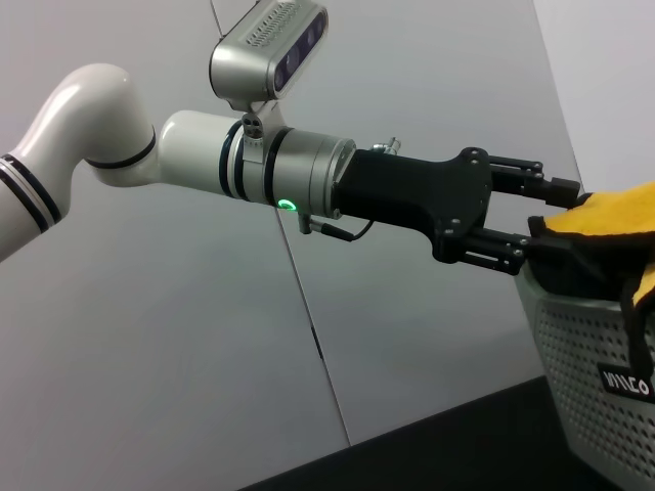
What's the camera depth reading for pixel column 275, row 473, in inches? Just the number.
28.1
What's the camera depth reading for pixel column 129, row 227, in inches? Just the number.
26.4
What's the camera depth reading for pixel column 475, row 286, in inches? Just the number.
30.6
